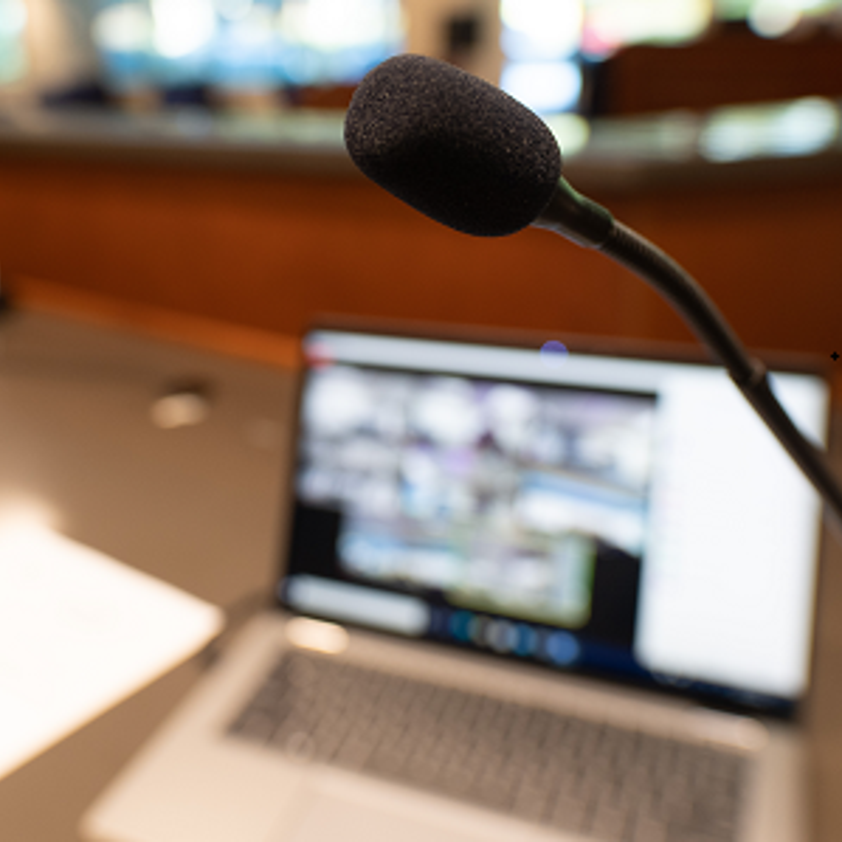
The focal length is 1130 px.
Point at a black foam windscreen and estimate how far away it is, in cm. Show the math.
Position in the image: (451, 145)
Endpoints: (356, 94), (550, 198)
Span in the image = √((550 − 356)² + (198 − 94)²) = 220 px
True span ≈ 4.3 cm
Distance from the camera = focal length × true span ÷ span in the image = 1130 × 4.3 ÷ 220 = 22.1 cm
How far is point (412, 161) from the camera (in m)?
0.22
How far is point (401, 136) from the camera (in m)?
0.22
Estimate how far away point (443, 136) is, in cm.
21.7
